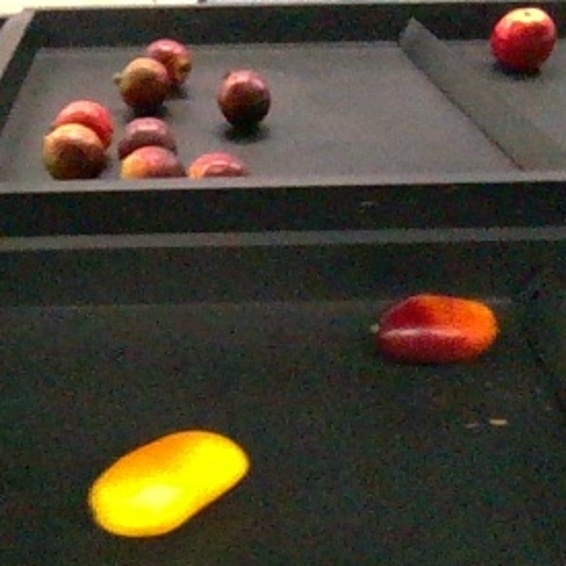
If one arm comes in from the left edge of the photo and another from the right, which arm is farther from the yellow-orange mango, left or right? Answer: Right.
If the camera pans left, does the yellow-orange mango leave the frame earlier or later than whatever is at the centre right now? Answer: Later.
